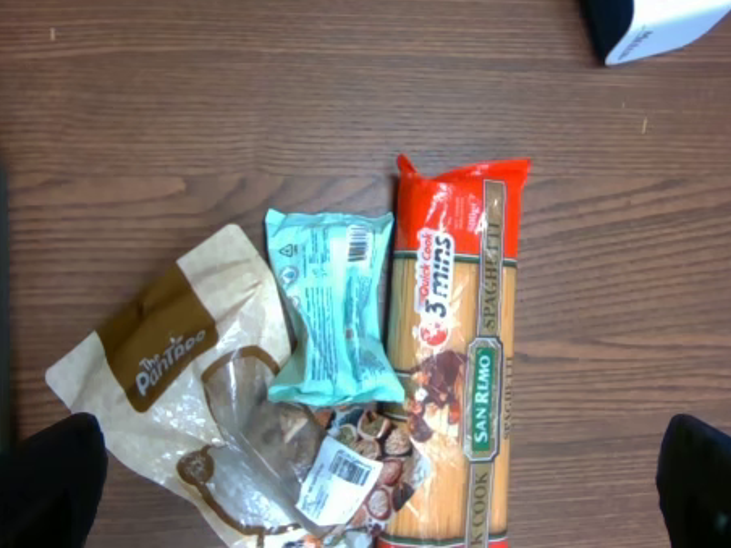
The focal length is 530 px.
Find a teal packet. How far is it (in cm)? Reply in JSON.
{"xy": [327, 248], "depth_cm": 33.7}
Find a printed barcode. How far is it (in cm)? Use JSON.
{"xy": [348, 469], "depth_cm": 30.9}
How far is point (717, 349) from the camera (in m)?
0.404
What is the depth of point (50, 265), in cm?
33.4
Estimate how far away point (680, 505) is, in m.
0.085
